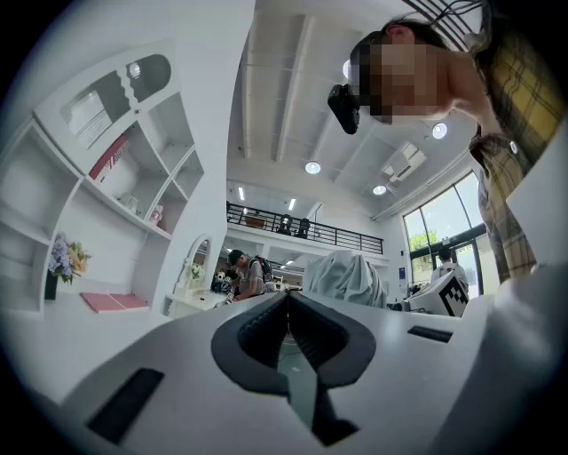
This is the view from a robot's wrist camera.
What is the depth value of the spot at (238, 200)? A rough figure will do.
about 5.8 m
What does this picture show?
A fisheye view from a gripper shows a bright white room with shelves, a railed upper level, and a person in a plaid shirt leaning in from the right.
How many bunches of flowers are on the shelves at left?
There is one bunch of flowers.
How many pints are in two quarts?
Four pints
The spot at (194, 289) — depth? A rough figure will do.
about 1.4 m
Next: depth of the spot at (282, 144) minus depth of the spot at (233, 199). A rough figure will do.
about -1.1 m
